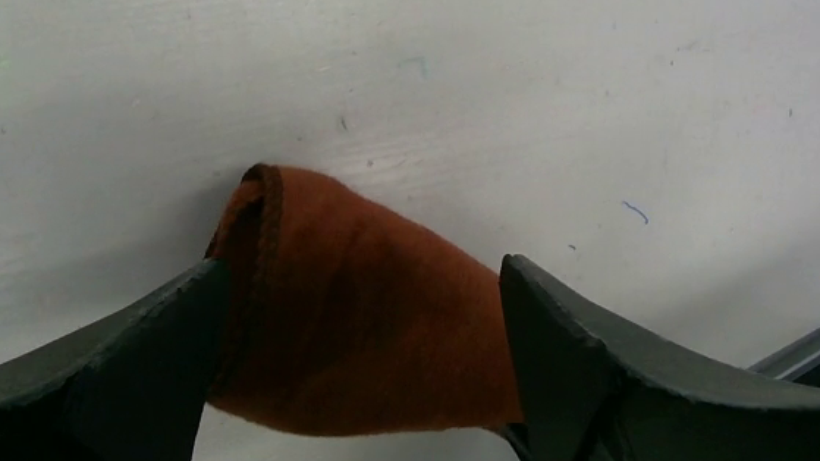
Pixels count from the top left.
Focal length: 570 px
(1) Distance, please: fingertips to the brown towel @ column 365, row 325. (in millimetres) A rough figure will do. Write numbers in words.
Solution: Forty millimetres.
